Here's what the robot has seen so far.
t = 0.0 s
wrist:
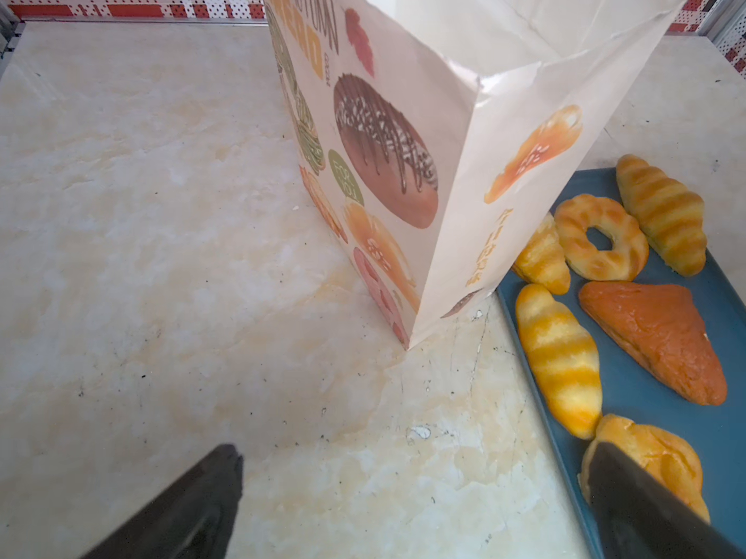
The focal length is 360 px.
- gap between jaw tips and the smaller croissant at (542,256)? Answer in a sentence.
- The Euclidean distance from the gripper fingertips to the smaller croissant at (542,256) is 12 in.
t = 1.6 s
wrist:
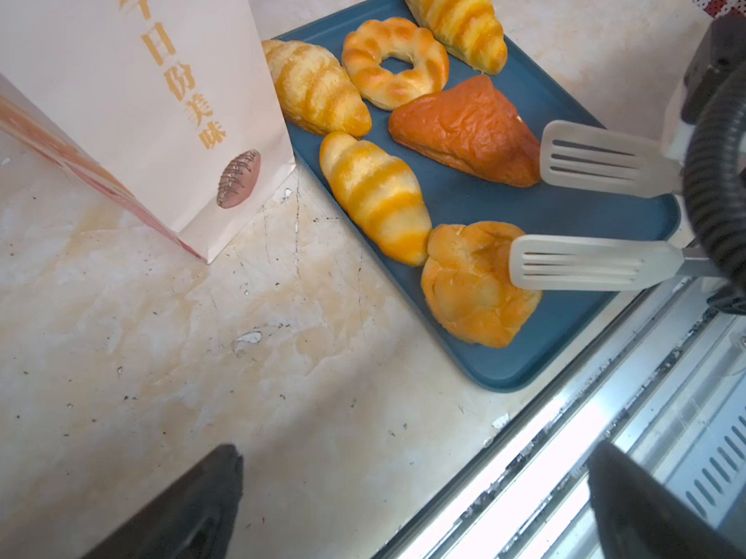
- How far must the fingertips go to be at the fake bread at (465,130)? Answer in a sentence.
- The distance separating the fake bread at (465,130) from the fingertips is 10 in.
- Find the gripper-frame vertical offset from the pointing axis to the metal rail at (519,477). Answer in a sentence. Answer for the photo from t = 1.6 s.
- In the eye-in-hand camera, the up/down gap between the gripper's aim and the metal rail at (519,477) is 6 in down.
